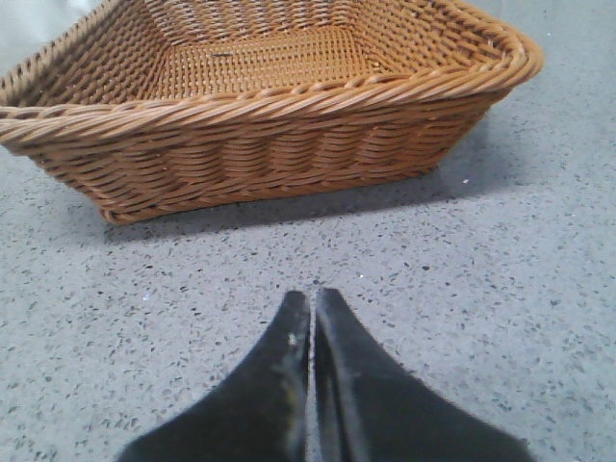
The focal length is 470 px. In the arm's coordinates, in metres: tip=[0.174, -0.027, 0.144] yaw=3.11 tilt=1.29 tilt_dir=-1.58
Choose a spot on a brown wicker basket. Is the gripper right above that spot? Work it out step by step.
Brown wicker basket: pixel (167, 106)
Going straight down, the gripper lands at: (312, 437)
Error right in the picture ≈ -0.052 m
Error up in the picture ≈ 0.093 m
Picture right, in the arm's axes = (cos(yaw), sin(yaw)) = (cos(3.11), sin(3.11)) = (-1.000, 0.032)
Picture up, in the arm's axes = (-sin(yaw), cos(yaw)) = (-0.032, -1.000)
Move = error right * picture right + error up * picture up = -0.052 * (-1.000, 0.032) + 0.093 * (-0.032, -1.000) = (0.049, -0.095) m
Target = tip + move = (0.174, -0.027) + (0.049, -0.095) = (0.223, -0.122) m
Length of the move = sqrt(0.049^2 + (-0.095)^2) = 0.107 m
Lined up (within 0.02 m)? 0.107 >= 0.02, so no
